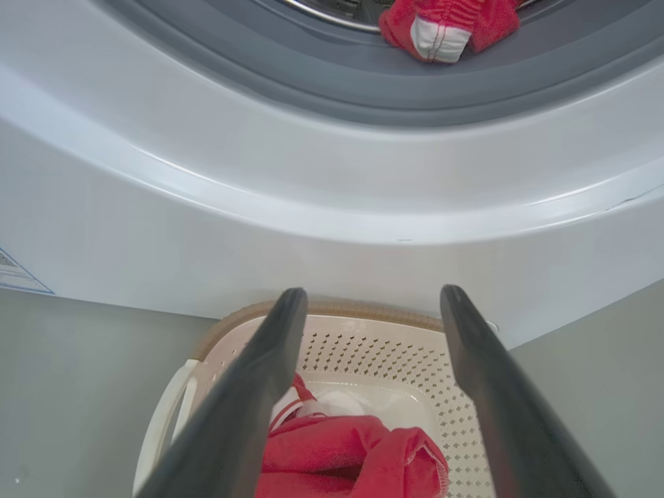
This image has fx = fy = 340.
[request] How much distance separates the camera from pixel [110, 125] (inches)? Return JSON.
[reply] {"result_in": 8.4}
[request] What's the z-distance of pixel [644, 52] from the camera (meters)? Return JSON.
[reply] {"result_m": 0.142}
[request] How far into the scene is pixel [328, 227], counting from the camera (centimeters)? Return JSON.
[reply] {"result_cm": 25.3}
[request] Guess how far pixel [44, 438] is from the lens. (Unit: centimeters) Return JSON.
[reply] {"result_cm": 32.7}
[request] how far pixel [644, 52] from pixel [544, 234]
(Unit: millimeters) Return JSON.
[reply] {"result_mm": 127}
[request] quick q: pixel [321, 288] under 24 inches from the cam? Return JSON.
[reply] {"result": true}
